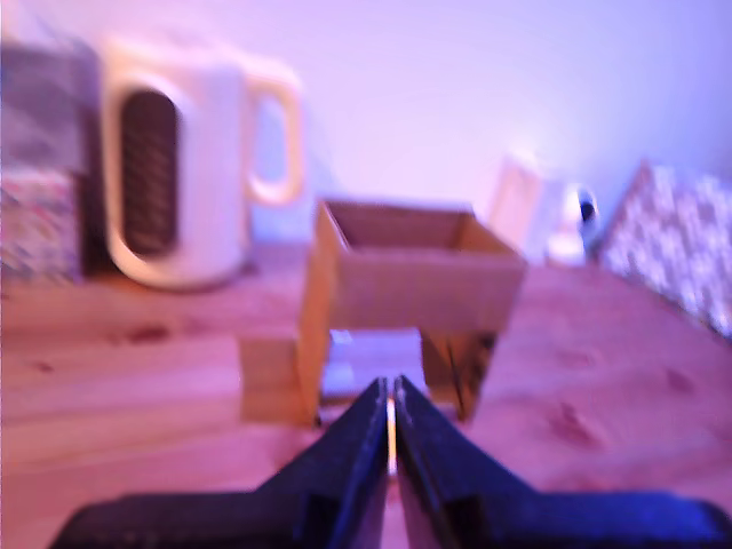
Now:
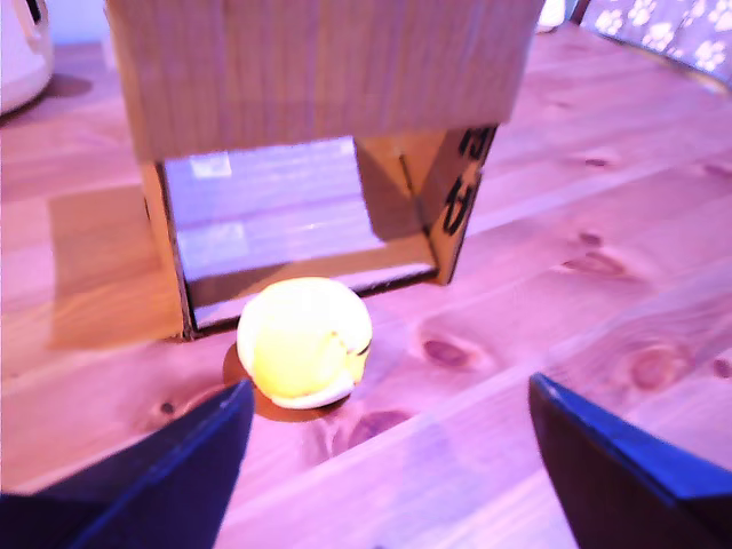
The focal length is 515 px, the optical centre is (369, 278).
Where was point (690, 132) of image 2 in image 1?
[664, 346]
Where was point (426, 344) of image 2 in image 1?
hidden
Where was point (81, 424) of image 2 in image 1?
[255, 463]
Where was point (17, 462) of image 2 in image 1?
[223, 475]
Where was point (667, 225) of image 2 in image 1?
[627, 408]
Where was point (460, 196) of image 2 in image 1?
[475, 366]
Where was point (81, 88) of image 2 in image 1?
[257, 272]
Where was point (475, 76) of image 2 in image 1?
[484, 307]
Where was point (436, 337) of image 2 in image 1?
hidden
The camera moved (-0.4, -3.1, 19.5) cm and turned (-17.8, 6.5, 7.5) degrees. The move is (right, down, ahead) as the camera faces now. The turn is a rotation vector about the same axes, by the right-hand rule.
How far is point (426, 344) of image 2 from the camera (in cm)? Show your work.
In image 1: hidden, so can't triangulate
Depth ≈ 25.5 cm
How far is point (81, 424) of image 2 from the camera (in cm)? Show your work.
In image 1: (255, 463)
Lens distortion: small
Without the rotation = (255, 463) rotated by (17.8, -6.5, -7.5) degrees = (215, 315)
Disparity in x = 215 − 81 = 134 px
Pixels from centre = 215 − 369 = -154 px
Depth = (focal length × move right − pixels from centre × move ahead) ÷ disparity = (515 × (-0.4) − (-154) × 19.5) ÷ 134 = (-206 − (-3003)) ÷ 134 = 2797 ÷ 134 = 20.9 cm
